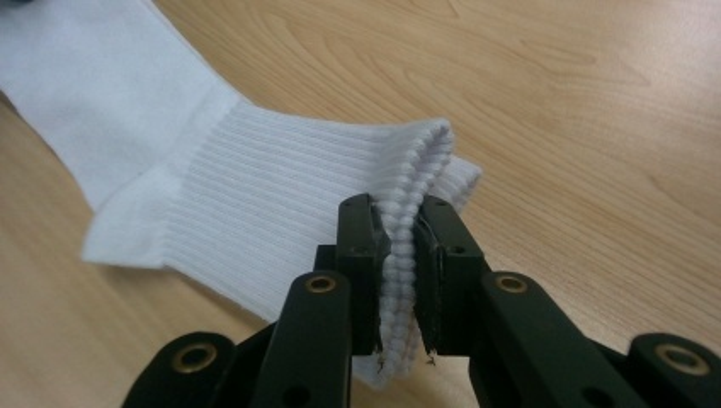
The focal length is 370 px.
Q1. How far away from the viewer does the spot at pixel 79,121 sit? No need to be exact.
A1. 18 cm

Q2. How far away from the viewer does the spot at pixel 291,201 sit? No need to be exact.
A2. 14 cm

Q3. How far away from the viewer does the spot at pixel 215,300 sit? No need to be exact.
A3. 14 cm

Q4. How far away from the viewer does the spot at pixel 354,147 sit? No need to be exact.
A4. 14 cm

